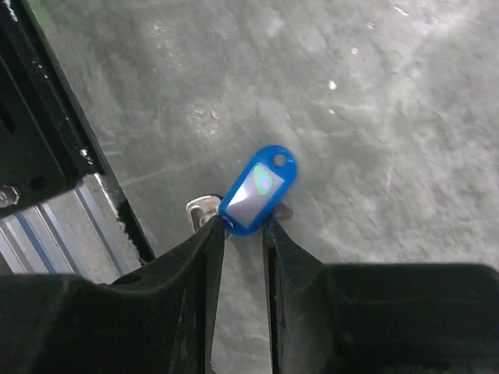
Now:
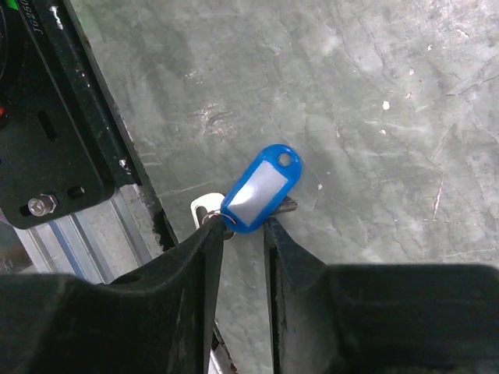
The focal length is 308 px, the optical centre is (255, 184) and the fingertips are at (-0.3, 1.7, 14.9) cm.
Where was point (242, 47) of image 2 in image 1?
[190, 33]
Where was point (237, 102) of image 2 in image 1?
[189, 88]
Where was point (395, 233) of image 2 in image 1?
[350, 212]
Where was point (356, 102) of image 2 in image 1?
[303, 83]
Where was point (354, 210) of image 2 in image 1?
[309, 192]
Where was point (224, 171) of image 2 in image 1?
[181, 157]
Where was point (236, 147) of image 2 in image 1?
[191, 133]
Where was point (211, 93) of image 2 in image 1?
[164, 80]
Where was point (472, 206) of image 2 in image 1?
[422, 183]
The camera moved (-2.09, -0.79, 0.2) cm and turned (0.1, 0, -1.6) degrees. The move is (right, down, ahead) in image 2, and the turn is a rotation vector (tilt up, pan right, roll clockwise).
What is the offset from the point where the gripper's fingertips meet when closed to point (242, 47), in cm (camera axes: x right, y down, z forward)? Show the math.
Match in image 1: (190, 33)
Lens distortion: small
With the camera's turn undone = (190, 33) rotated by (-0.1, 0, 1.6) degrees = (194, 32)
Disparity in x = 194 - 242 = -48 px
Pixels from centre = 194 - 255 = -61 px
Depth = (focal length · move right - pixels from centre · move ahead) / disparity = (308 · (-2.09) - (-61) · 0.2) / (-48) = (-643.72 - (-12.2)) / (-48) = -631.52 / (-48) = 13.2 cm
Right of the camera = (x - centre x) · depth / focal length = (242 - 255) · 13.2 / 308 = -0.6 cm
Down from the camera = (y - centre y) · depth / focal length = (47 - 184) · 13.2 / 308 = -5.9 cm
Offset = (right, down, depth) - fingertips = (-0.6, -5.9, 13.2) - (-0.3, 1.7, 14.9) = (-0.3, -7.6, -1.7) cm
Would closing now pinch that exact spot? no
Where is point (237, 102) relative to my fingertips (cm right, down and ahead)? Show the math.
Match in image 1: (189, 88)
Lens distortion: small
With the camera's turn undone = (189, 88) rotated by (-0.1, 0, 1.6) degrees = (192, 87)
Disparity in x = 192 - 237 = -45 px
Pixels from centre = 192 - 255 = -63 px
Depth = (focal length · move right - pixels from centre · move ahead) / disparity = (308 · (-2.09) - (-63) · 0.2) / (-45) = (-643.72 - (-12.6)) / (-45) = -631.12 / (-45) = 14.0 cm
Right of the camera = (x - centre x) · depth / focal length = (237 - 255) · 14.0 / 308 = -0.8 cm
Down from the camera = (y - centre y) · depth / focal length = (102 - 184) · 14.0 / 308 = -3.7 cm
Offset = (right, down, depth) - fingertips = (-0.8, -3.7, 14.0) - (-0.3, 1.7, 14.9) = (-0.5, -5.4, -0.9) cm
Would closing now pinch that exact spot? no
